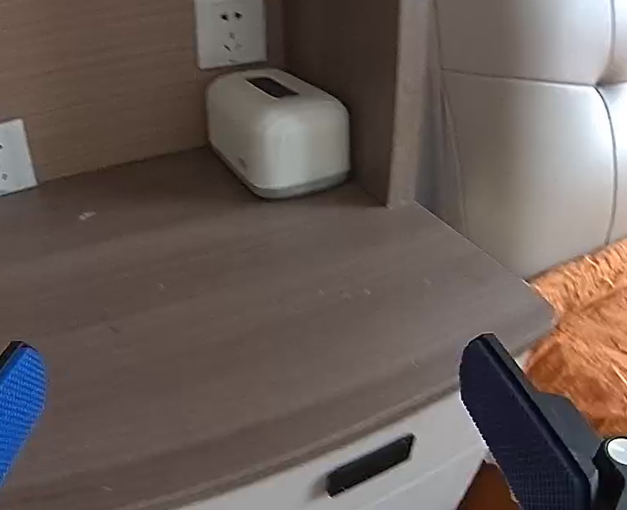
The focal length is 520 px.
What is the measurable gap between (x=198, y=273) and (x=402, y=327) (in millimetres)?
169

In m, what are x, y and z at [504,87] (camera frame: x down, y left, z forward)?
(-0.208, -0.251, 0.609)

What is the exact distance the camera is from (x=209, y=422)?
296 millimetres

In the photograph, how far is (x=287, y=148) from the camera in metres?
0.485

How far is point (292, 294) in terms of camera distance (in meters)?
0.398

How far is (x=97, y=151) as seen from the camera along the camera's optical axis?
562 mm

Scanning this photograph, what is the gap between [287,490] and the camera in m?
0.341

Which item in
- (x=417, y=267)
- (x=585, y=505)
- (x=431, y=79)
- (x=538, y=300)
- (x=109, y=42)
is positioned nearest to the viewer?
(x=585, y=505)

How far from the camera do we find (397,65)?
0.431 metres

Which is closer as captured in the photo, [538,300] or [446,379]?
[446,379]

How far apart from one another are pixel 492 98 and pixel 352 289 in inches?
14.61

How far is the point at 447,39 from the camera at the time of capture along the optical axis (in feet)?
2.003

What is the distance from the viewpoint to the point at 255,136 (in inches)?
18.94

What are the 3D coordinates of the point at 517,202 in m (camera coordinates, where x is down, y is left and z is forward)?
(-0.067, -0.283, 0.675)

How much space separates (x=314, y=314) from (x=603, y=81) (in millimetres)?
638

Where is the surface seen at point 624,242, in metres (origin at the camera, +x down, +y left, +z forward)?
(-0.008, -0.554, 0.796)

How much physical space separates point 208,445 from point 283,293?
0.486ft

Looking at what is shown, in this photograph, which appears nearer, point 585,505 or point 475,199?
point 585,505

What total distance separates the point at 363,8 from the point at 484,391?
42.5 cm

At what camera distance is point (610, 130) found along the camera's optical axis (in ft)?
2.329

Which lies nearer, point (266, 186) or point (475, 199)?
point (266, 186)

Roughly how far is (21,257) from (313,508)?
13.34 inches

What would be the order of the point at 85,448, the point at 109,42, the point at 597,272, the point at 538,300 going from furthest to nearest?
1. the point at 597,272
2. the point at 109,42
3. the point at 538,300
4. the point at 85,448
